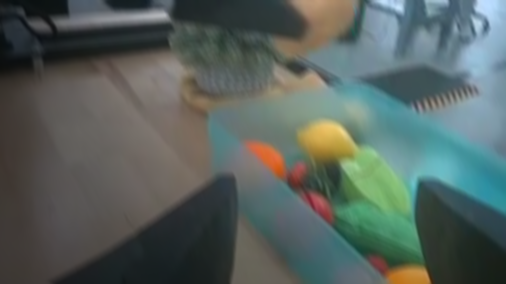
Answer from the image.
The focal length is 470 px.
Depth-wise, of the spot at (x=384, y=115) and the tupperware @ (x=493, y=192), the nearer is the tupperware @ (x=493, y=192).
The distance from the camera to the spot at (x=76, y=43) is 65.1 cm.
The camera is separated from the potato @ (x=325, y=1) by 25.7 cm.
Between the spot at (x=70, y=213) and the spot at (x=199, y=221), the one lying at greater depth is the spot at (x=70, y=213).
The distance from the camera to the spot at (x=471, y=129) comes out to 263.4 cm.
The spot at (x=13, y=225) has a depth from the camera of 36.2 cm.
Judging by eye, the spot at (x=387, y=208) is 37.0 cm from the camera.
